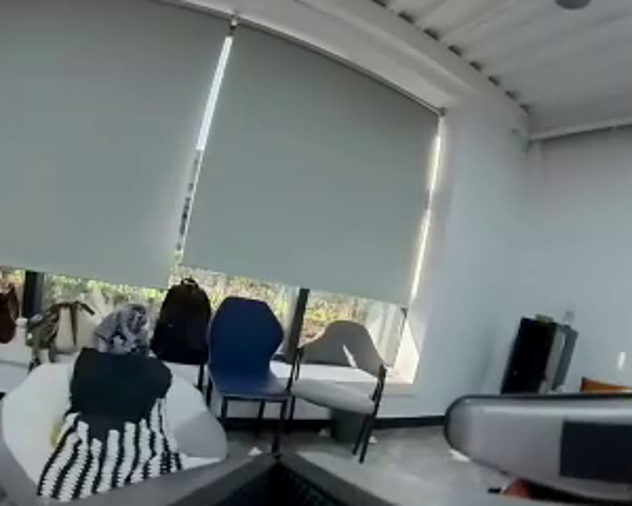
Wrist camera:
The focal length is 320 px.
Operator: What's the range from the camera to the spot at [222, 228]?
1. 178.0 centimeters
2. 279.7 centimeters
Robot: 1
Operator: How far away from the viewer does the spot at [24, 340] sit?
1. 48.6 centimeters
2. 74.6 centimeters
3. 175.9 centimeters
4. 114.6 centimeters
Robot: 4
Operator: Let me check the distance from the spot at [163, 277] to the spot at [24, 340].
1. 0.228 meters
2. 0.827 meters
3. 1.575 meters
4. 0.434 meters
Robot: 2
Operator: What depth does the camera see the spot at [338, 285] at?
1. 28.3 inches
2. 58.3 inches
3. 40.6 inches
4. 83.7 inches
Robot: 4
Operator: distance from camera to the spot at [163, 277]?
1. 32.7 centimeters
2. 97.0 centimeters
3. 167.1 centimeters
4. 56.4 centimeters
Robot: 3
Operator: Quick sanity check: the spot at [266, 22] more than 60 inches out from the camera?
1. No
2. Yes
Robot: 2
